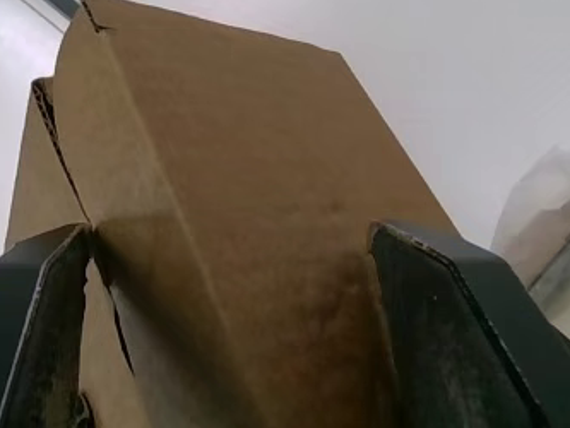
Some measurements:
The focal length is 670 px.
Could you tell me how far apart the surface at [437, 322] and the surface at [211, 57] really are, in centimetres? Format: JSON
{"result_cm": 6.0}

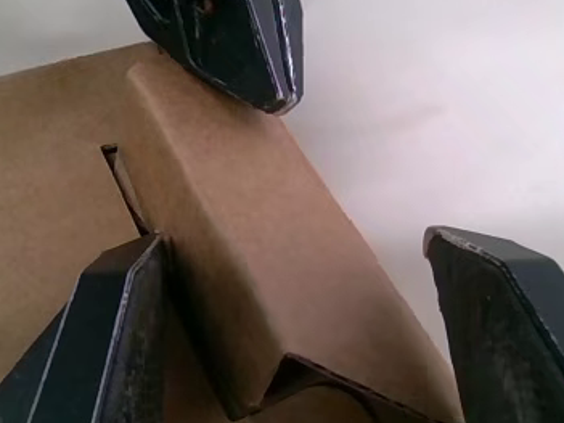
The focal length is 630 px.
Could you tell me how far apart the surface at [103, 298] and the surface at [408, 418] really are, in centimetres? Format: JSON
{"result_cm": 5.1}

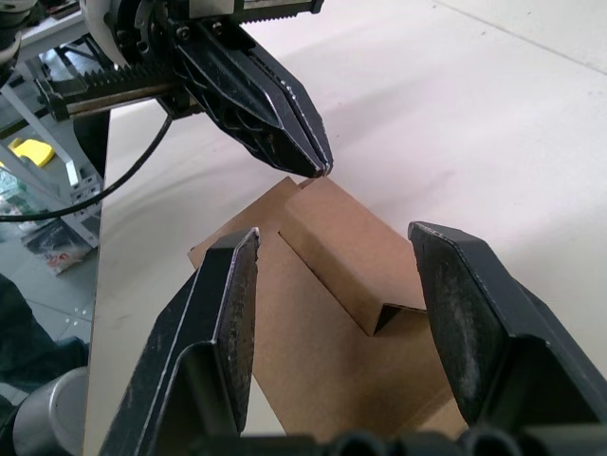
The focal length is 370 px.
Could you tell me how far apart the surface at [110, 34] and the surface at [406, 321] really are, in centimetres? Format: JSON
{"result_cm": 15.8}

